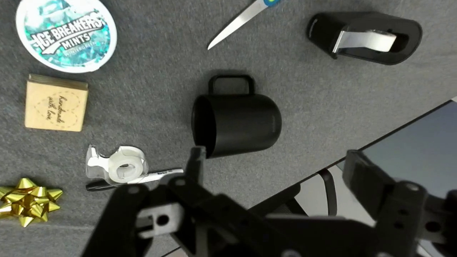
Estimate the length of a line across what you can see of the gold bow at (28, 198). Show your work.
Physical size ≈ 5.8 cm
Endpoints: (20, 225), (34, 183)
Size in the image = sqrt((34 - 20)^2 + (225 - 183)^2) = 44 px
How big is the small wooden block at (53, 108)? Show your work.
Physical size ≈ 5.5 cm
Endpoints: (51, 130), (58, 78)
Size in the image = sqrt((58 - 51)^2 + (130 - 78)^2) = 52 px
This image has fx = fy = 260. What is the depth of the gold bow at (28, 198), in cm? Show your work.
Depth = focal length * physical size / size in the image = 260 * 5.8 / 44 = 34.3 cm
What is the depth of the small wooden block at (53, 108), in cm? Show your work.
Depth = focal length * physical size / size in the image = 260 * 5.5 / 52 = 27.5 cm
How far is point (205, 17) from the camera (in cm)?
30.0
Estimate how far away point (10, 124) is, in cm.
28.2
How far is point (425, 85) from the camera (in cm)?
59.1
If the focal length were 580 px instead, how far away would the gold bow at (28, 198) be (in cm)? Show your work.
Depth = focal length * physical size / size in the image = 580 * 5.8 / 44 = 76.5 cm
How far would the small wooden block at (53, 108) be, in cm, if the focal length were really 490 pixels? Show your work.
Depth = focal length * physical size / size in the image = 490 * 5.5 / 52 = 51.8 cm
